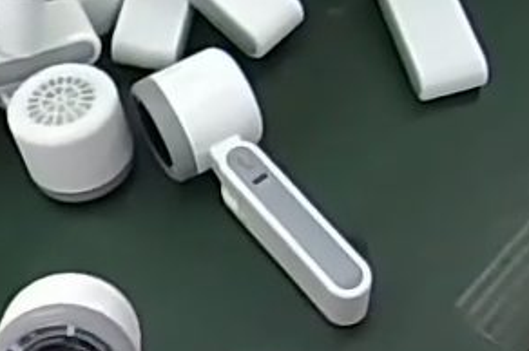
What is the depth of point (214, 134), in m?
0.49
